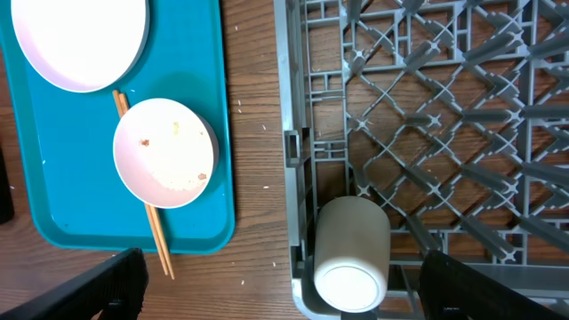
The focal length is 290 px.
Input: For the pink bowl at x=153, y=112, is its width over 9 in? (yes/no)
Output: No
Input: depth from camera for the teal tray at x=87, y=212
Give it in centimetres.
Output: Around 40.1 cm
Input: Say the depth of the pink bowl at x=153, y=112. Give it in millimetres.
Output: Around 324 mm
